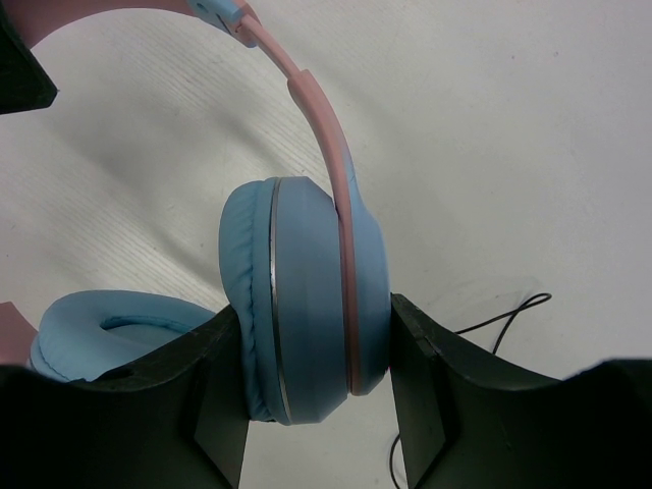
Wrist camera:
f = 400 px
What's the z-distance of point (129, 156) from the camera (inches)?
12.0
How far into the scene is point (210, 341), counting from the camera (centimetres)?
9.4
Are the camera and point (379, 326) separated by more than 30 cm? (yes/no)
No
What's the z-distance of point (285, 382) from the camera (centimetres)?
11.5
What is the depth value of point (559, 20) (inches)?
13.2
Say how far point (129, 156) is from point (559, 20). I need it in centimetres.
36.8
